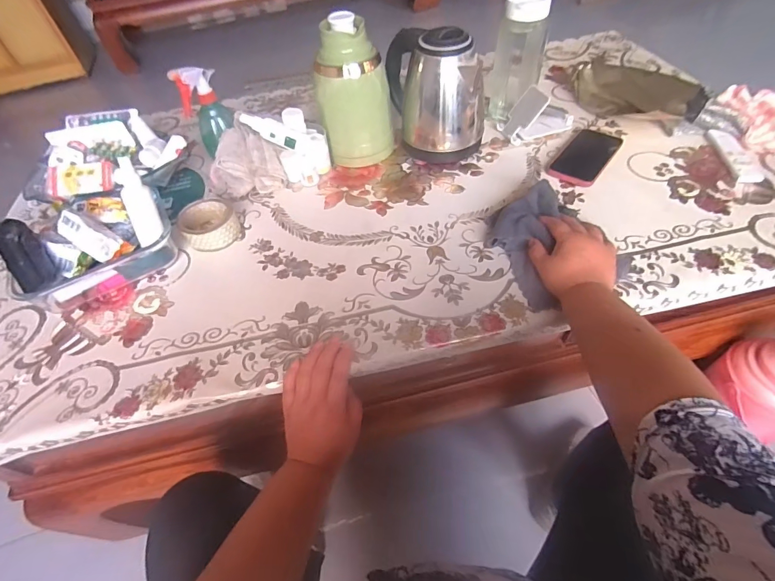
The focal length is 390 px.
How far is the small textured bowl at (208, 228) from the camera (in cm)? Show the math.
Edges: (175, 227), (242, 227)
Physical span parallel to the image plane ≈ 11.0 cm
Span in pixels = 242 − 175 = 67 px
Distance from the camera = focal length × physical span / span in pixels = 390 × 11.0 / 67 = 64.0 cm
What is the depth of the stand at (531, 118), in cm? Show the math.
Edges: (549, 96), (512, 143)
Physical span parallel to the image plane ≈ 11.3 cm
Span in pixels = √((549 − 512)² + (143 − 96)²) = 60 px
Distance from the camera = focal length × physical span / span in pixels = 390 × 11.3 / 60 = 73.5 cm
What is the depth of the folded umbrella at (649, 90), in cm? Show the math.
Edges: (573, 77), (705, 106)
Physical span parallel to the image plane ≈ 26.0 cm
Span in pixels = √((705 − 573)² + (106 − 77)²) = 135 px
Distance from the camera = focal length × physical span / span in pixels = 390 × 26.0 / 135 = 75.1 cm
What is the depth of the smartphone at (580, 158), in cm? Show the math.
Edges: (603, 132), (565, 182)
Physical span parallel to the image plane ≈ 11.2 cm
Span in pixels = √((603 − 565)² + (182 − 132)²) = 63 px
Distance from the camera = focal length × physical span / span in pixels = 390 × 11.2 / 63 = 69.3 cm
